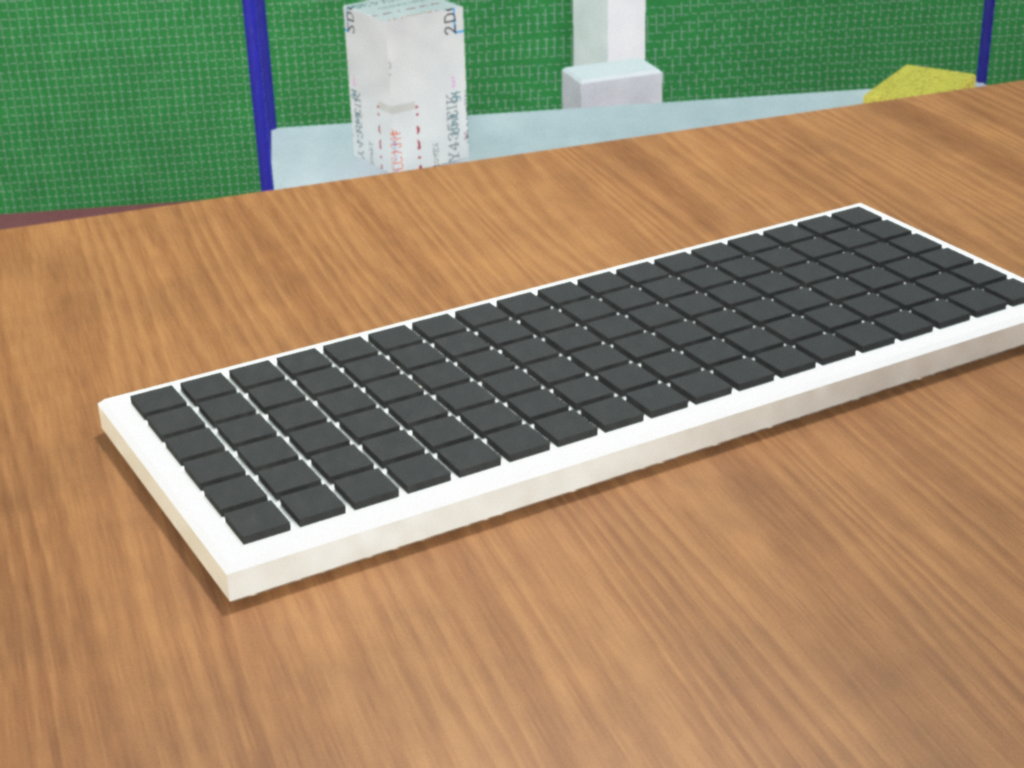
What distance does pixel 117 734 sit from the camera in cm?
45.6

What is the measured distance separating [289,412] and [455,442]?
2.49 inches

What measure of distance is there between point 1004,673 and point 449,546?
176mm

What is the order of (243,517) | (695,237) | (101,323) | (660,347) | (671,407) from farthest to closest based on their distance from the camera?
(695,237) → (101,323) → (660,347) → (671,407) → (243,517)

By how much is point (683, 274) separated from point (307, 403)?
0.585 feet

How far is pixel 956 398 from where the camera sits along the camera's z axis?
616mm

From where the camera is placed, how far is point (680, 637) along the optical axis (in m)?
0.489

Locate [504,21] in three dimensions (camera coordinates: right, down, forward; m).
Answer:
(-0.012, -0.597, 2.725)

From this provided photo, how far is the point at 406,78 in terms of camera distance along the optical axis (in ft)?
4.369

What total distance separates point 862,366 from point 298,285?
0.828ft

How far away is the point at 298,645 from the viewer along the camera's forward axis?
0.491 metres

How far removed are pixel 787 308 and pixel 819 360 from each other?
0.155ft

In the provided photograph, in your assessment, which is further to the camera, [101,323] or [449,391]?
[101,323]

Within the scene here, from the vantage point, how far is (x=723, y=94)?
9.291 ft

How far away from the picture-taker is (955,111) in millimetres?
910

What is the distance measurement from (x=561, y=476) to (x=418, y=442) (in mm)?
52

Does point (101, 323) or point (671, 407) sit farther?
point (101, 323)

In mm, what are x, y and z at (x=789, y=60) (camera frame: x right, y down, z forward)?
(473, -551, 2819)

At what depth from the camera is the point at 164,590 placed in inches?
20.39

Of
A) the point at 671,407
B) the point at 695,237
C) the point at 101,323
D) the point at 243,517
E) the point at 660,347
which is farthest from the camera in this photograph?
the point at 695,237

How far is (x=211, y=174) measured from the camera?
9.122 ft

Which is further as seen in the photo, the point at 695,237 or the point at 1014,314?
the point at 695,237

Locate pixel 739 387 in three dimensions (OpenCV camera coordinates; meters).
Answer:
(0.082, 0.001, 0.595)
